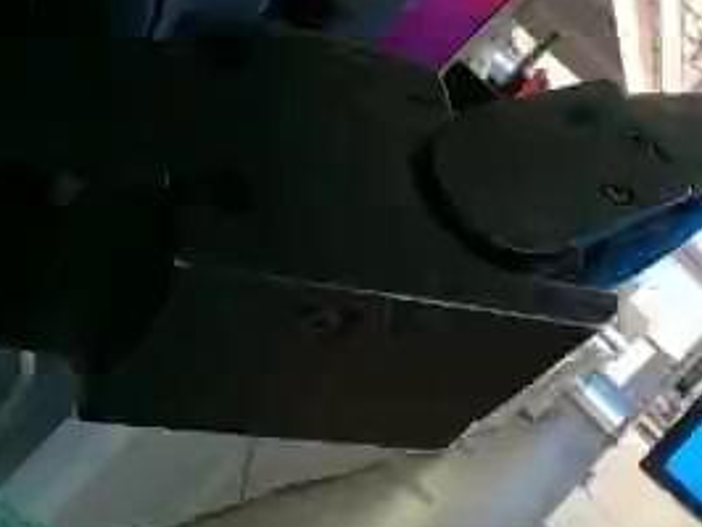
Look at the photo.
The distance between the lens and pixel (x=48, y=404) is 1.45 metres.
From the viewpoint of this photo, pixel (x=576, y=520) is 1.12 metres away.
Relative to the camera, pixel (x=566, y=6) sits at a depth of 4.08 metres.
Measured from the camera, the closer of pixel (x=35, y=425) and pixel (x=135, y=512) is pixel (x=35, y=425).
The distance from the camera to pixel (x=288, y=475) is 2.33 metres.
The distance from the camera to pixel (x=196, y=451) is 1.78 metres.
